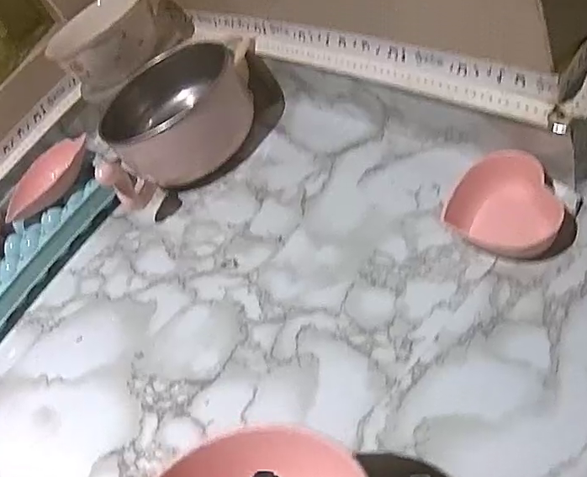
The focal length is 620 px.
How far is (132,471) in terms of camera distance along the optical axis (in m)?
0.373

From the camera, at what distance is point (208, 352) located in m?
0.406

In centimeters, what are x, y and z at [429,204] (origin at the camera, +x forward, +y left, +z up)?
(40.4, -8.8, 2.3)

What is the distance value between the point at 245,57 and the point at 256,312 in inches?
9.34

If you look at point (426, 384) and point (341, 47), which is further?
point (341, 47)

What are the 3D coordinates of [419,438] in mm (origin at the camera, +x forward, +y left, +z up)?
(306, -64, -102)

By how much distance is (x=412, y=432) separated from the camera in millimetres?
310

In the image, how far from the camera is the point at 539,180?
0.357 metres

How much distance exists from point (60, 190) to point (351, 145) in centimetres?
27.5

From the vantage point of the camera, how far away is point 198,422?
0.374 m

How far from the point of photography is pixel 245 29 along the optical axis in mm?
538

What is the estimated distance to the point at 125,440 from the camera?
0.391 m

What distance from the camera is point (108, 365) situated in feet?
1.448

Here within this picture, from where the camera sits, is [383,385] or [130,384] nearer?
[383,385]

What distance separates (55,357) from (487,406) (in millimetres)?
341

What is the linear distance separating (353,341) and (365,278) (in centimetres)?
4.5

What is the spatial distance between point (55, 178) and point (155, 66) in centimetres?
13.5

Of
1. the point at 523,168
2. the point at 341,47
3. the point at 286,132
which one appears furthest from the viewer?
the point at 286,132

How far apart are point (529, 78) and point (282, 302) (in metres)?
0.207

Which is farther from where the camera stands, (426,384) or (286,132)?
(286,132)

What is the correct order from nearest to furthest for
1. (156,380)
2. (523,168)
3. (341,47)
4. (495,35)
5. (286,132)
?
(495,35) < (523,168) < (156,380) < (341,47) < (286,132)

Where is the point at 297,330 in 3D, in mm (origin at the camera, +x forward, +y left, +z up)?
(385, -2, -56)

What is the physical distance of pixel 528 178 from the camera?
367 mm
